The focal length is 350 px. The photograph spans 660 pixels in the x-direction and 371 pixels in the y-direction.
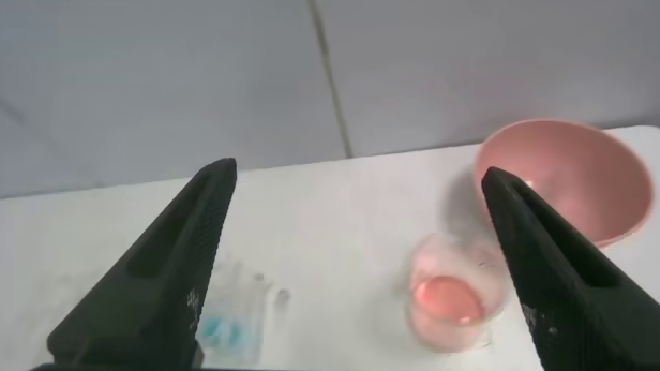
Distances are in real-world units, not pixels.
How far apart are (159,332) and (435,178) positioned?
401 millimetres

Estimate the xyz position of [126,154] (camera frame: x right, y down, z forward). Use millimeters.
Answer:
(-283, -43, 483)

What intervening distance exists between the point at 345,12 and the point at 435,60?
107 mm

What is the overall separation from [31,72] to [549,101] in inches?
22.86

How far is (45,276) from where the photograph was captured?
1.534 feet

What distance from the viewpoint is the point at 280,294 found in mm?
389

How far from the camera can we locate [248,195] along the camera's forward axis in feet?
1.562

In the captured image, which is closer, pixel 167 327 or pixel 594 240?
pixel 167 327

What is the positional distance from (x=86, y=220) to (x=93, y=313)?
0.542 metres

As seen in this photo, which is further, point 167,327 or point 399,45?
point 399,45

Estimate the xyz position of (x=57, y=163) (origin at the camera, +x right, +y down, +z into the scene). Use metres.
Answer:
(-0.394, -0.032, 0.497)

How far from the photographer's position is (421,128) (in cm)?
43.5

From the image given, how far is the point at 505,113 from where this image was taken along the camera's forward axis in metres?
0.416

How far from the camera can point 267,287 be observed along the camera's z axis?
39.6 centimetres

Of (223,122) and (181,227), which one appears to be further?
(223,122)

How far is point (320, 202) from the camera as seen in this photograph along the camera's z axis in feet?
1.468

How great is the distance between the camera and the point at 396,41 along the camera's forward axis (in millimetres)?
344

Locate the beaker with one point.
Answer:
(452, 303)
